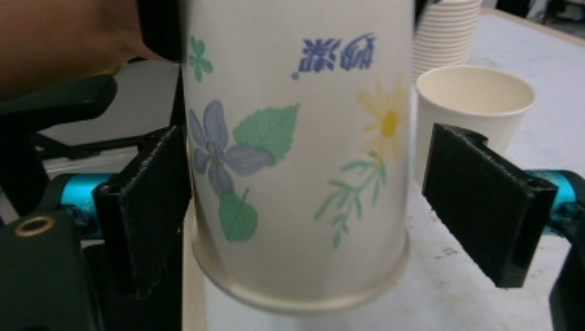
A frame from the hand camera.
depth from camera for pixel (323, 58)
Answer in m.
0.063 metres
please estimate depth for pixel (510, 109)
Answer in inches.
9.3 inches
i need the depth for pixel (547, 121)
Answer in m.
0.328 metres
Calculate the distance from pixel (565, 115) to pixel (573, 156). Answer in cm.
7.1 centimetres
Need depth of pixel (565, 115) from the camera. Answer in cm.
33.5 centimetres
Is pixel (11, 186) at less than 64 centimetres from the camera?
Yep
